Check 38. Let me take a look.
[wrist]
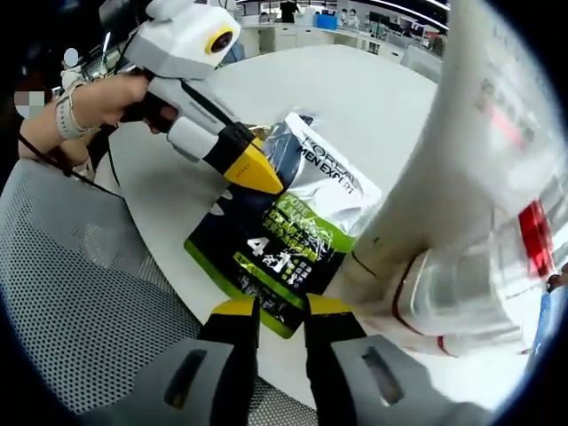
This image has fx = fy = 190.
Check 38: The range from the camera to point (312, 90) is 28.5 cm.
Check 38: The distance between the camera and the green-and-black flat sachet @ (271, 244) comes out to 14.1 cm.
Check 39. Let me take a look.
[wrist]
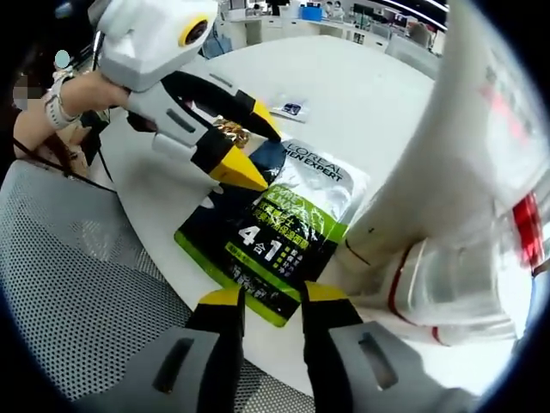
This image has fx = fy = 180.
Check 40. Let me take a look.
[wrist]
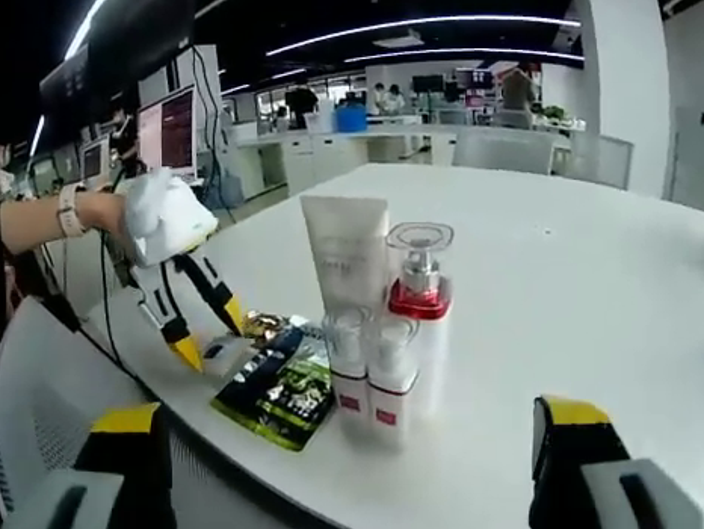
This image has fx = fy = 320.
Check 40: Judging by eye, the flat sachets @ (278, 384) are 29.0 cm from the camera.
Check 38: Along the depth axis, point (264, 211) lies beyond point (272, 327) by 4.1 cm.
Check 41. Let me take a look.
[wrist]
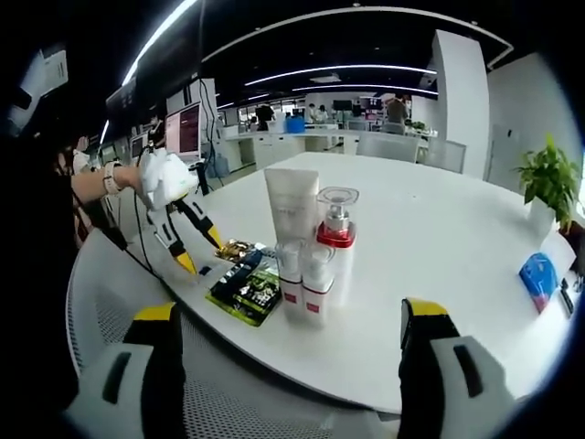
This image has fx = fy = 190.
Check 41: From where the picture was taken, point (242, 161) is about 389.7 cm away.
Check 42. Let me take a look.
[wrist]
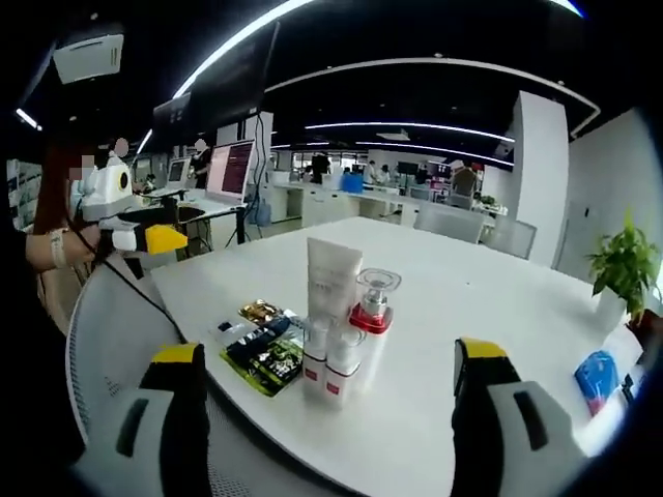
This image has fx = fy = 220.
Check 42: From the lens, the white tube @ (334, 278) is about 20.1 cm away.
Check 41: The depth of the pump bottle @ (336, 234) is 17.7 cm.
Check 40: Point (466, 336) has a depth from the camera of 32.9 cm.
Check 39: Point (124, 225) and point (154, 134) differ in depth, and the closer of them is point (124, 225).
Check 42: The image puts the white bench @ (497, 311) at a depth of 39.5 cm.
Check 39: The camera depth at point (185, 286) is 12.0 cm.
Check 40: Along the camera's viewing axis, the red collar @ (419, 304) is 18.2 cm out.
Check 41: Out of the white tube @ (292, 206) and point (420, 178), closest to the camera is the white tube @ (292, 206).
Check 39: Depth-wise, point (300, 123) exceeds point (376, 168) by 3.4 cm.
